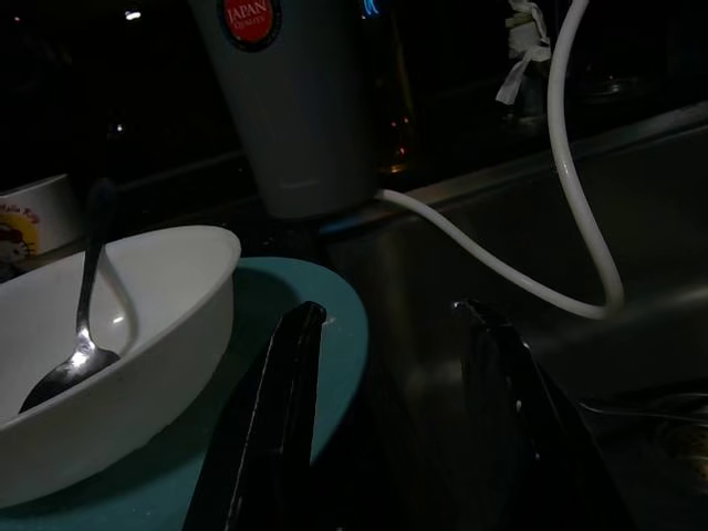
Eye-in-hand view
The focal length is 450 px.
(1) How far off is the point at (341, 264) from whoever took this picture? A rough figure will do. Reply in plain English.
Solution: It's 42 centimeters away.
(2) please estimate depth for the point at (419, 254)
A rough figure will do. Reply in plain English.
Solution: The depth is 43 centimeters.
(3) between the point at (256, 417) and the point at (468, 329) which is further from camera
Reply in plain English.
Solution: That would be the point at (468, 329).
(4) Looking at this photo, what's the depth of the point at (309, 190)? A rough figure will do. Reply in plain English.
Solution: Its depth is about 39 centimeters.
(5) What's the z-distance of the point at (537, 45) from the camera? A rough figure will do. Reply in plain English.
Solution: It's about 45 centimeters away.
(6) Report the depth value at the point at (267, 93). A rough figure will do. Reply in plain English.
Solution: Depth: 35 centimeters.
